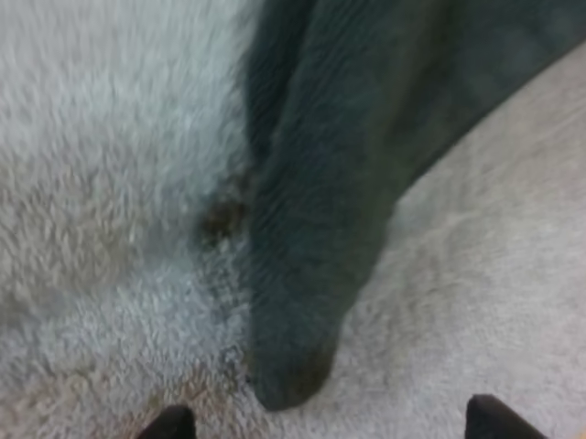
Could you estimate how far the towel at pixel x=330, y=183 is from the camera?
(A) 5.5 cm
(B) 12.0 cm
(B) 12.0 cm

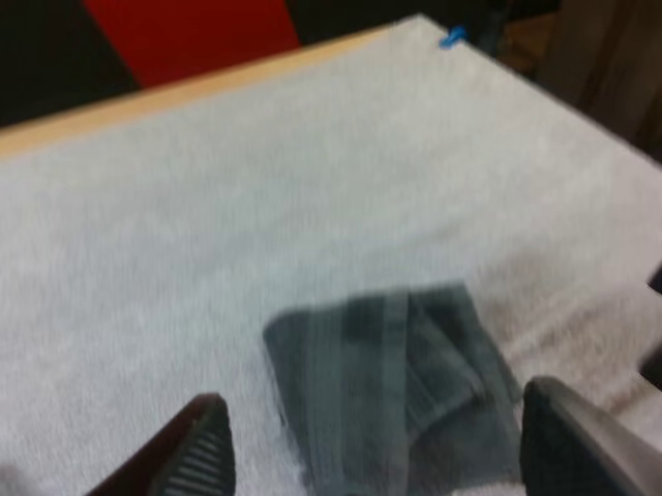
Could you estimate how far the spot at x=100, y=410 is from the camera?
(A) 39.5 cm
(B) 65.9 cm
(A) 39.5 cm

